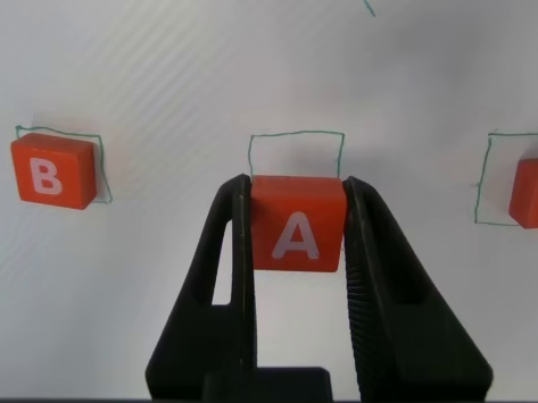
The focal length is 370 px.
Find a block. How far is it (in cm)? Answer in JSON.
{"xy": [298, 204], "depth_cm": 11.4}
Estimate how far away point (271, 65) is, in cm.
15.2
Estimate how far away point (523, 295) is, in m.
0.21
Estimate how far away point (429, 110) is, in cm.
15.8
